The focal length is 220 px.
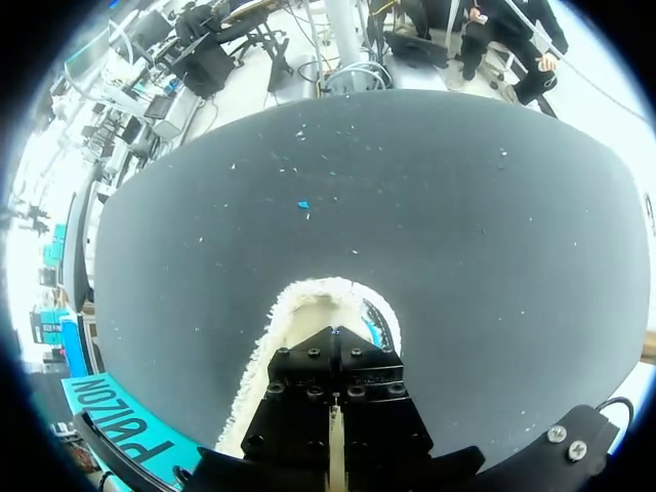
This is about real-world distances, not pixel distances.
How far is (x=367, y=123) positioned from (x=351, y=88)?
34.78 inches

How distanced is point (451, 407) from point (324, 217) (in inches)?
6.72

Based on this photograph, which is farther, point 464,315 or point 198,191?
point 198,191

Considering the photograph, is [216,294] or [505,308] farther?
[216,294]

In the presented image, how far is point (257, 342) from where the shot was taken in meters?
0.146

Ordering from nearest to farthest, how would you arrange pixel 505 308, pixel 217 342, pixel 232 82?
pixel 505 308, pixel 217 342, pixel 232 82

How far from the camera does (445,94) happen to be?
144 mm

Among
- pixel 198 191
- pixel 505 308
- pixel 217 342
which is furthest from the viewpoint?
pixel 198 191

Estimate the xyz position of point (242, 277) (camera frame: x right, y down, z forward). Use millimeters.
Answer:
(-74, 18, 155)

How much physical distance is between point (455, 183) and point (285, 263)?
0.136 meters

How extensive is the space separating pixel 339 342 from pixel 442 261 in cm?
8.4

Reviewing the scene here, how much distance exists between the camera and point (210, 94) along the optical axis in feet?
4.248

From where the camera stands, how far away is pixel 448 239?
131mm

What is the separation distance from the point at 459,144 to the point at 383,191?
8.0 centimetres

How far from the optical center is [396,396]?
0.067 metres

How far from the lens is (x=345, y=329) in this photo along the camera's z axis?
104mm

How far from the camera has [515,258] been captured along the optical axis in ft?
0.389

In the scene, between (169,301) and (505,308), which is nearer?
(505,308)

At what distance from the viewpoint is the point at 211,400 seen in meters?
0.148

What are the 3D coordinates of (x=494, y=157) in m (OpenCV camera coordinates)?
(0.128, -0.080, 0.130)

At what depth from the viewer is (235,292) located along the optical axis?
0.155 m

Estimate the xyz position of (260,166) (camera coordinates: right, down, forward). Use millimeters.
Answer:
(-66, -75, 166)

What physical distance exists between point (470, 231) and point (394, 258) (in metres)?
0.059
